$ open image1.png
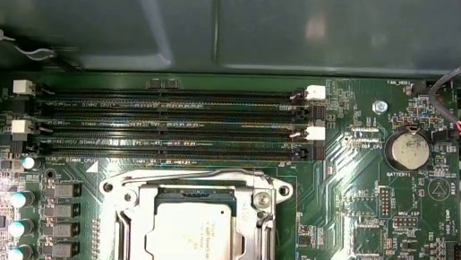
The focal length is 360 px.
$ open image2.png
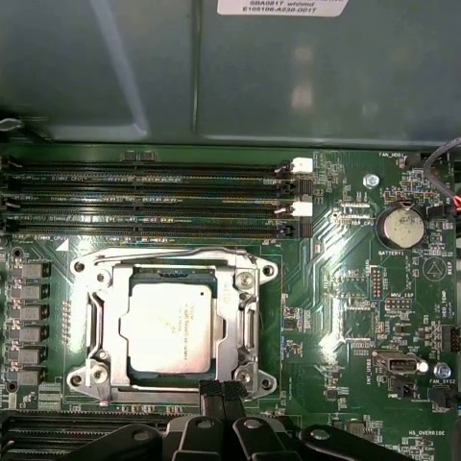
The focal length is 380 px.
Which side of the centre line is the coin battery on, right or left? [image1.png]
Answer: right
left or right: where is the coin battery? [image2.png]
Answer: right
